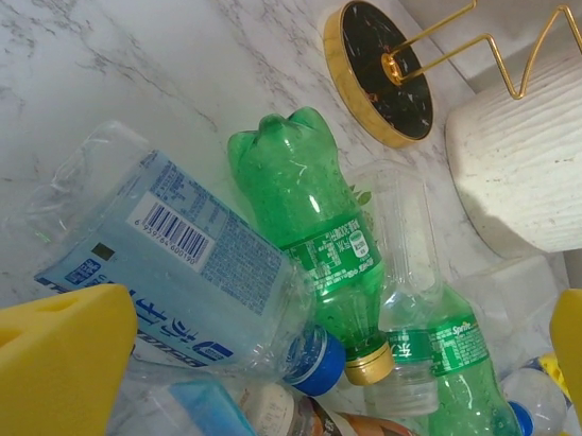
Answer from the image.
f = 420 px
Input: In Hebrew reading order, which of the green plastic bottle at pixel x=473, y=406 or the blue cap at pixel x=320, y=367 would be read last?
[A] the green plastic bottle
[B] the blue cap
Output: B
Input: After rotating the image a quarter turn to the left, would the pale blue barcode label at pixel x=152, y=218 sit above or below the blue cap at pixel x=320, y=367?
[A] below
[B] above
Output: A
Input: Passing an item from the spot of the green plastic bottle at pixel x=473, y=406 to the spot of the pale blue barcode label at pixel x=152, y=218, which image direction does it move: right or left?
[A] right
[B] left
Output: B
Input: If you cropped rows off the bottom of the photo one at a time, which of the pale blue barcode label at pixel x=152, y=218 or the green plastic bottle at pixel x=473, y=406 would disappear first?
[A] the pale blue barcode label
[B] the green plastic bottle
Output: B
